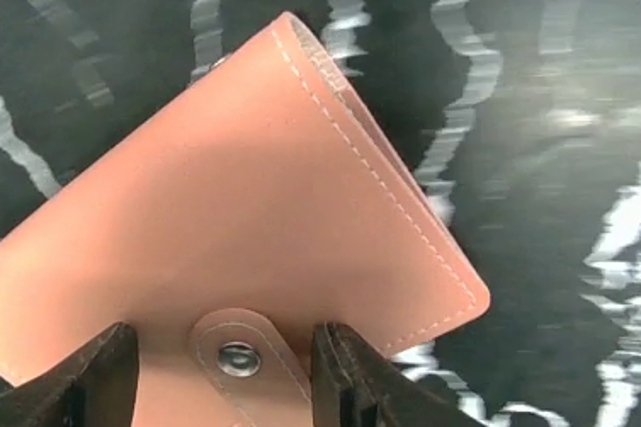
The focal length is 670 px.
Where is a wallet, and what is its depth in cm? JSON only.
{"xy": [255, 215], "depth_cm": 13.2}
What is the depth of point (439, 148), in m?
0.14
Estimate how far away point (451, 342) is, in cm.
15.8
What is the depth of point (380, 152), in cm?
12.4
